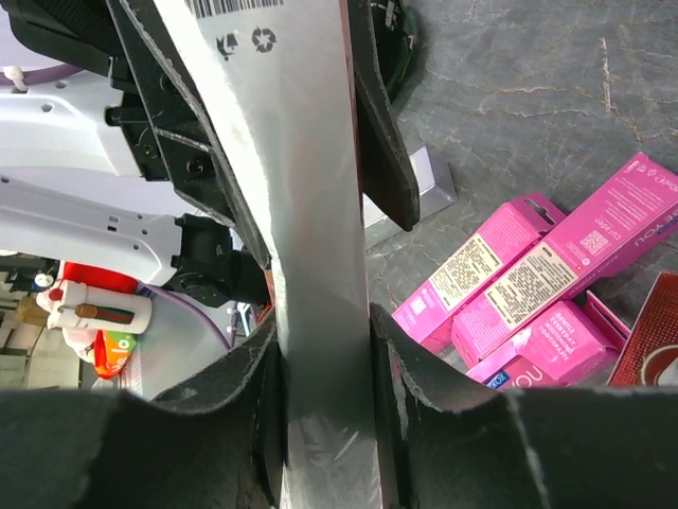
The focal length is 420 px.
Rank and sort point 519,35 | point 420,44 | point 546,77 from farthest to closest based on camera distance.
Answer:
point 420,44, point 519,35, point 546,77

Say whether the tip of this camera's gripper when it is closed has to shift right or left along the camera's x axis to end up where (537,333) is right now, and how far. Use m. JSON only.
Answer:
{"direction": "right", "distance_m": 0.130}

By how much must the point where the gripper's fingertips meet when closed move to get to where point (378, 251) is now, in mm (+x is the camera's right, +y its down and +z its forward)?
(45, -24, 279)

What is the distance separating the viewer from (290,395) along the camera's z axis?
104 millimetres

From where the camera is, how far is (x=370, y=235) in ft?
1.360

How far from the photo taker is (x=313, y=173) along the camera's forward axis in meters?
0.092

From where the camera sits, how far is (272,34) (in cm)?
8.4

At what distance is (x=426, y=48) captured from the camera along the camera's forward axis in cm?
44.8

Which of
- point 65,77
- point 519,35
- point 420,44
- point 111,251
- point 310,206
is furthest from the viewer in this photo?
point 420,44

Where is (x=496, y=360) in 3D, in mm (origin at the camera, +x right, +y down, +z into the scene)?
(107, 70, 278)

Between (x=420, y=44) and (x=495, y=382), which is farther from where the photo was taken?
(x=420, y=44)

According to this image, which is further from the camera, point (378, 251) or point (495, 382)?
point (378, 251)

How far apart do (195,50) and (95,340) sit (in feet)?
3.095

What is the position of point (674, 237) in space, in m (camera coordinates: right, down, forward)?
(0.205, -0.011, 0.249)

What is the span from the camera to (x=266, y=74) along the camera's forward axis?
0.281ft

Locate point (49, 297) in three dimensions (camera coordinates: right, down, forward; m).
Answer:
(-0.541, 0.079, 0.771)

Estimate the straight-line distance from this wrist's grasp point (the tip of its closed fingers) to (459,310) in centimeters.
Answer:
18.7

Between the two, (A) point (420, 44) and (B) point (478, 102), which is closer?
(B) point (478, 102)

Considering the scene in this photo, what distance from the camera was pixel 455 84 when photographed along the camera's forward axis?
0.406 meters

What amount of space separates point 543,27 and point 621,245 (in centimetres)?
21.8

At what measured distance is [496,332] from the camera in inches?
11.10

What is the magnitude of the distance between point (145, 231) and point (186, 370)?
1.124 feet

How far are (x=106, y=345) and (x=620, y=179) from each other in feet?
2.990

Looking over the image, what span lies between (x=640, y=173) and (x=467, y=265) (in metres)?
0.120

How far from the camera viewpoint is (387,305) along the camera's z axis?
401 mm

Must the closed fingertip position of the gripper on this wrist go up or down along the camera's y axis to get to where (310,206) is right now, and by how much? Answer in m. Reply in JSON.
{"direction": "up", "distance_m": 0.032}

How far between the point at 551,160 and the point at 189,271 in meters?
0.349
